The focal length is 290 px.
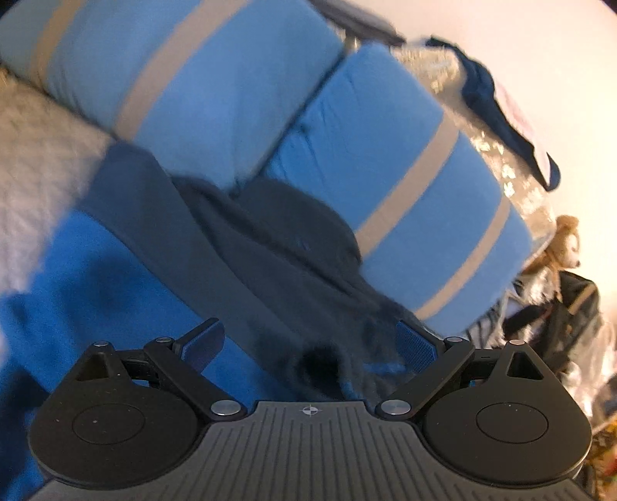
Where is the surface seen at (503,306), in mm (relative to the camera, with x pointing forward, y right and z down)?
(547, 455, 108)

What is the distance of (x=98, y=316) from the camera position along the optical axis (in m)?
0.154

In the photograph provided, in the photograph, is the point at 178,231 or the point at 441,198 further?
the point at 441,198

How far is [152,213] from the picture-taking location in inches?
8.55

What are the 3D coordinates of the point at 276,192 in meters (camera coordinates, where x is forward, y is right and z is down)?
(0.352, -0.040, -0.085)

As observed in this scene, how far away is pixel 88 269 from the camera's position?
0.155m

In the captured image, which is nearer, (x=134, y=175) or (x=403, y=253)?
(x=134, y=175)

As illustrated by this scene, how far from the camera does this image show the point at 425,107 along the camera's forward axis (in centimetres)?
35.8

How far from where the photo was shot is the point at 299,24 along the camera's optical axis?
0.910ft

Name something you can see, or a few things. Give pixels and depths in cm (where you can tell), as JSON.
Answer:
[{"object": "stuffed toy", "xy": [558, 249]}, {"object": "jacket", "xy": [278, 239], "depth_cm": 33.8}]

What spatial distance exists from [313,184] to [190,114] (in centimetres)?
18.7

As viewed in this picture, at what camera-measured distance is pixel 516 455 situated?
0.118ft

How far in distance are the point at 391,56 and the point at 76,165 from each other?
44.7 centimetres

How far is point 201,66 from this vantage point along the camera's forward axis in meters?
0.261

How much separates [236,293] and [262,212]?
4.47 inches

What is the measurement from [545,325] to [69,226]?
2.920 ft

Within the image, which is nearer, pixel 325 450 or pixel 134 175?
pixel 325 450

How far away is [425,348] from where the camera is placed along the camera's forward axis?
10.4 centimetres
